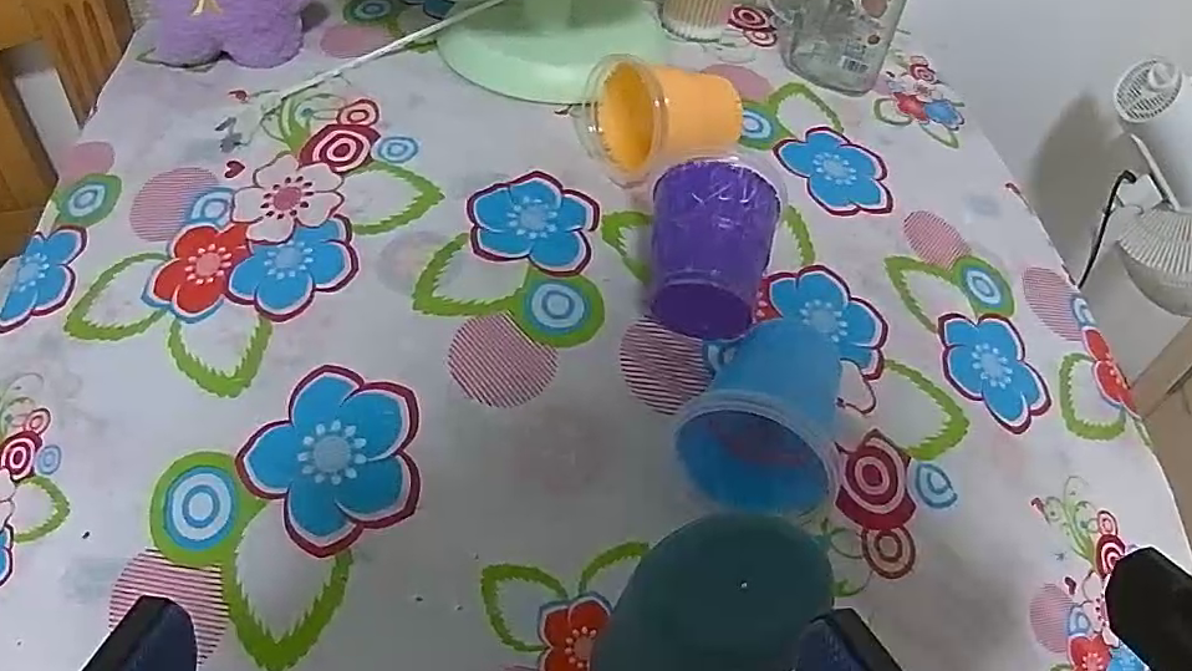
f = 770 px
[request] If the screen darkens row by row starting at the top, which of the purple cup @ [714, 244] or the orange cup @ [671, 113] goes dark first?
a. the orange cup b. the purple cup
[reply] a.
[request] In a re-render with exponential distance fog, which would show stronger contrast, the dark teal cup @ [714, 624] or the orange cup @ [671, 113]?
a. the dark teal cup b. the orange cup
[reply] a.
